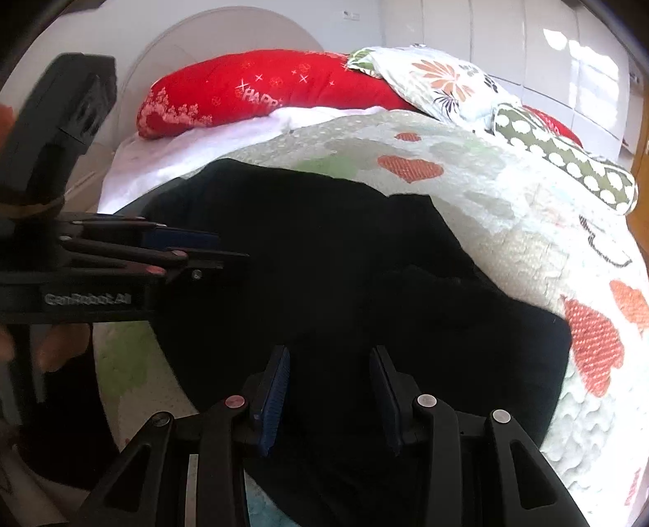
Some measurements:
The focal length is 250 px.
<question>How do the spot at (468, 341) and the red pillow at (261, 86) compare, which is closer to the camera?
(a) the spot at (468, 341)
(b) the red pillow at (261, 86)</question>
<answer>a</answer>
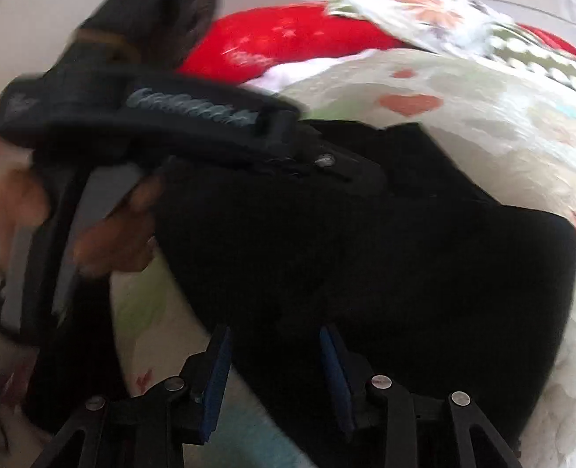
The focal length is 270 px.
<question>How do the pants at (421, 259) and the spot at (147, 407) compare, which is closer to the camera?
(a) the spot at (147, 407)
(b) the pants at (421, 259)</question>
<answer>a</answer>
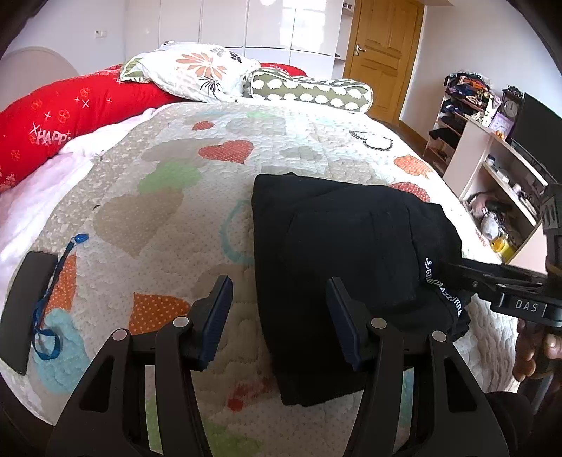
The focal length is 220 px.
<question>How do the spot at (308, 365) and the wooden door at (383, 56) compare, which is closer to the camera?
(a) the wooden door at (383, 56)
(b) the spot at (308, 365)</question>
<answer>b</answer>
